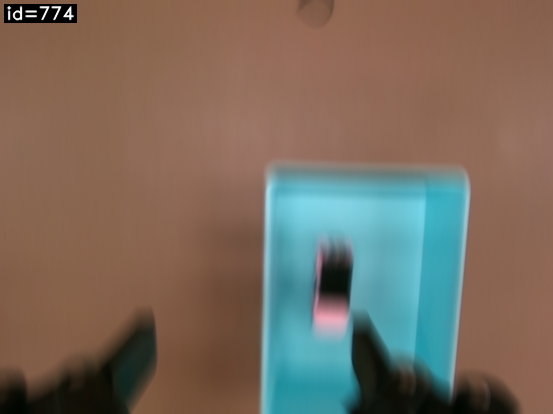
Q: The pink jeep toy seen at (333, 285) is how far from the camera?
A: 0.456 metres
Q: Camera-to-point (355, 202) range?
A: 0.496 metres
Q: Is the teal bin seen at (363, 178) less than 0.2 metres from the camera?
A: no
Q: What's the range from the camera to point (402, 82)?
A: 0.479 metres
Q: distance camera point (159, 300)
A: 0.517 metres
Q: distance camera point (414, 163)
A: 0.490 metres
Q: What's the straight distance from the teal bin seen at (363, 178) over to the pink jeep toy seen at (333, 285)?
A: 0.151 metres
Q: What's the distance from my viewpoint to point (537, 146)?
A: 0.483 metres
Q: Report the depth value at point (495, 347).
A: 0.513 metres
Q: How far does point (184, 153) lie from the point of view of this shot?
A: 0.495 metres
